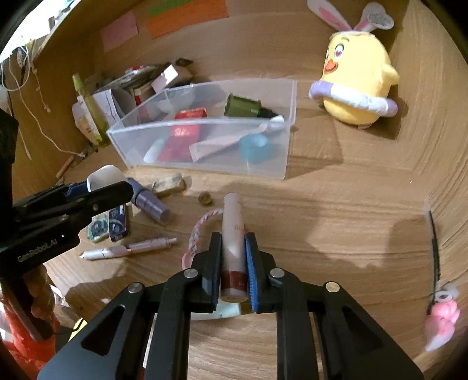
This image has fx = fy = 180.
1. If this image were a map with north pointing down, which of the white tube near (x=233, y=271) or the purple tube near (x=143, y=198) would lie further north?
the white tube
2. Which direction, right or left as seen in the image, should the purple tube near (x=143, y=198) be nudged to get it farther from the white tube near (x=233, y=271)?
left
3. In Hebrew reading order, which of the white tube near (x=233, y=271) or the purple tube near (x=143, y=198) would be read first?
the white tube
4. With scissors working down from the picture's top, which of the white tube near (x=233, y=271) or the purple tube near (x=143, y=198) do they reach first?
the purple tube
